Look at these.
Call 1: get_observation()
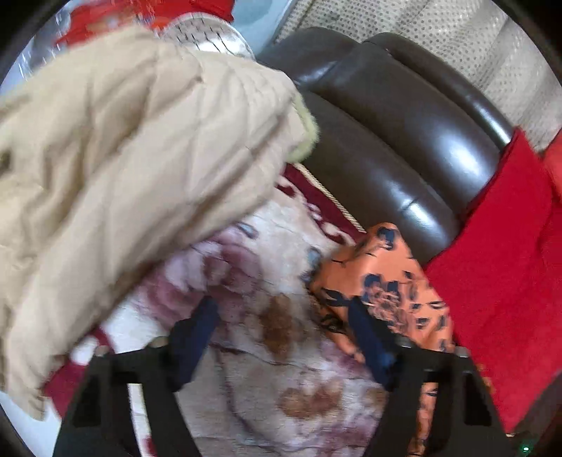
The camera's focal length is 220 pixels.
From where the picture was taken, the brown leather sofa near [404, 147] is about 35.4 cm away.
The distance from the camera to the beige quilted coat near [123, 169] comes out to 8.6 cm.
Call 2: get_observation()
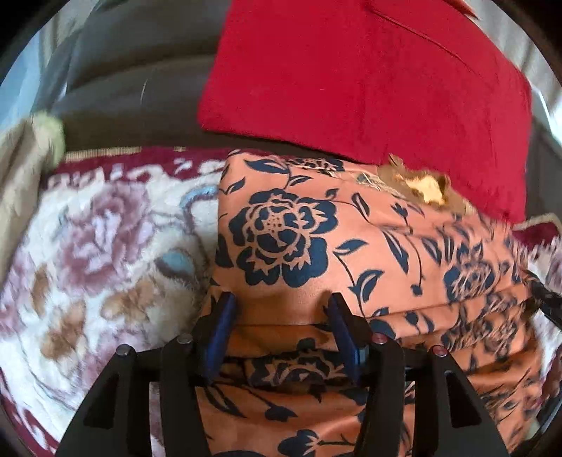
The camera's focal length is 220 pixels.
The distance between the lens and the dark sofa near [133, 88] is 19.9 cm.
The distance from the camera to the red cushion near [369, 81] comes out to 22.5 cm.
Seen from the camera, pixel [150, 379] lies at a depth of 6.2 cm.
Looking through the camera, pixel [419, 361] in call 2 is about 6.2 cm away.
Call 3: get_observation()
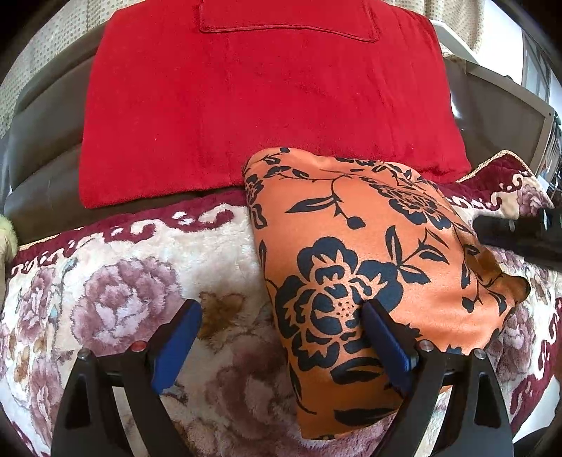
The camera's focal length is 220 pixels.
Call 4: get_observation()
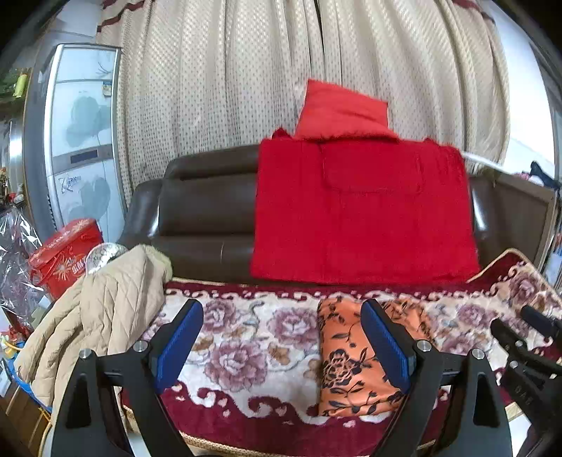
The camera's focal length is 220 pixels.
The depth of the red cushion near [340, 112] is 67.3 cm.
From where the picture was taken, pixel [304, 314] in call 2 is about 11.1 cm away.
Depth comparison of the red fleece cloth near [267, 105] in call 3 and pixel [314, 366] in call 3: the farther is the red fleece cloth near [267, 105] in call 3.
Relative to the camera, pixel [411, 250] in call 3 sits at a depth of 12.0 cm.
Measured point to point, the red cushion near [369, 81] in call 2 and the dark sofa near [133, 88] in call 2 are 34.3 cm apart.
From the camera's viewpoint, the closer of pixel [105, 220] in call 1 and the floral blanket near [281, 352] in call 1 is pixel [105, 220] in call 1.
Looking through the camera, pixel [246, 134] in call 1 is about 14.3 cm away.
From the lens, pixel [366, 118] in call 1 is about 38.5 cm away.
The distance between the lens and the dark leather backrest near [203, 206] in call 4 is 70.6 cm.
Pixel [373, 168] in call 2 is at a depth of 22.1 cm.
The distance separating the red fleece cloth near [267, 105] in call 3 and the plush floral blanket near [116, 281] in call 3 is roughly 29.3 cm.
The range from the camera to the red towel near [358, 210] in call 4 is 61.5 cm.
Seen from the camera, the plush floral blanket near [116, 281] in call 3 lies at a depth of 15.7 cm.
